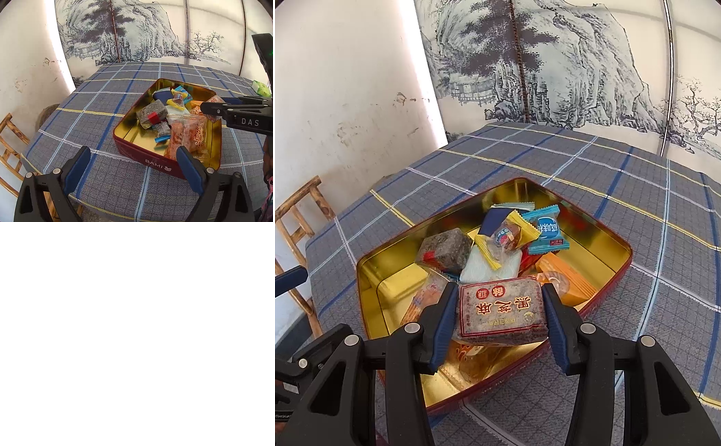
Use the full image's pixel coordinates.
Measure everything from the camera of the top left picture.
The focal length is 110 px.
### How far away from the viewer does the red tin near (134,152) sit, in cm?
About 16 centimeters.

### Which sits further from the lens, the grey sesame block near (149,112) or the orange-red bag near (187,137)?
The grey sesame block.

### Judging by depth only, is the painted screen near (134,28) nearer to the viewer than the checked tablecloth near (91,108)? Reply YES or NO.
NO.

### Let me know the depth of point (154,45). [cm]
About 67 centimeters.

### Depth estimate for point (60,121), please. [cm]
About 28 centimeters.

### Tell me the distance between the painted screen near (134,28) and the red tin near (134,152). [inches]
About 30 inches.

